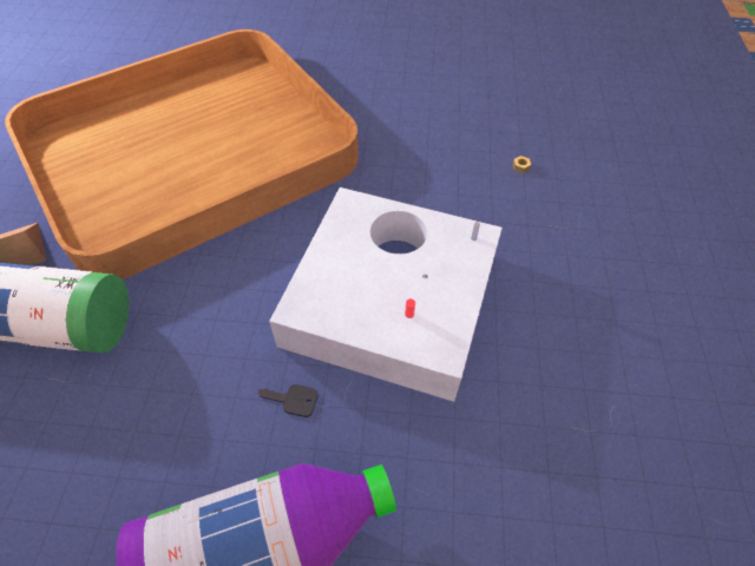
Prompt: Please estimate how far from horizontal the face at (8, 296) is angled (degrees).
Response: 21°

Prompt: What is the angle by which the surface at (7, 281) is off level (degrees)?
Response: 2°

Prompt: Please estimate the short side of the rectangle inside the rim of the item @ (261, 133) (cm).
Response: 24.6cm

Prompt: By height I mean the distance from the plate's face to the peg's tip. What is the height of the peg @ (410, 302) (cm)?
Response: 1.7cm

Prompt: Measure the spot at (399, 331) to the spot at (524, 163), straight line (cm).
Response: 27.2cm

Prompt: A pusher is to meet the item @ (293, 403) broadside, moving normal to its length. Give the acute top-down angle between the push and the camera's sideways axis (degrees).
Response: 77°

